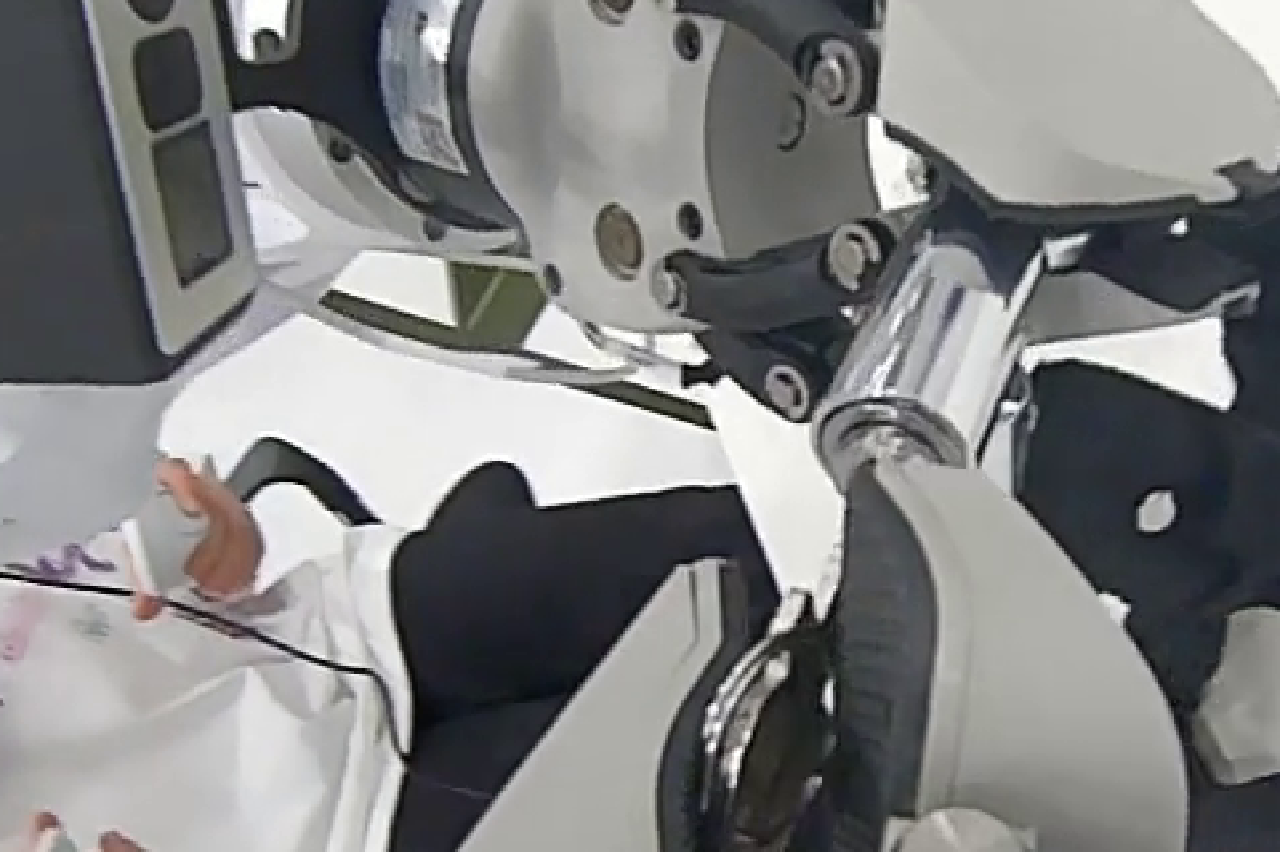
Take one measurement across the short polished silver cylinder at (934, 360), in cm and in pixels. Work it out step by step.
True size ≈ 1.9 cm
Opposite edges: (859, 326), (1006, 394)
Size in the image = √((1006 − 859)² + (394 − 326)²) = 162 px
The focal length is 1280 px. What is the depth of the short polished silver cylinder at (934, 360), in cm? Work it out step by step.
Distance = focal length × true size / size in the image = 1280 × 1.9 / 162 = 15.0 cm
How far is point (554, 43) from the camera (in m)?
0.197
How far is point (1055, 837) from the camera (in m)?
0.098
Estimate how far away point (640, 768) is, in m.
0.102
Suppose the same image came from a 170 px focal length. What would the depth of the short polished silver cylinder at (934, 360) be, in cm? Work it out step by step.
Distance = focal length × true size / size in the image = 170 × 1.9 / 162 = 2.0 cm
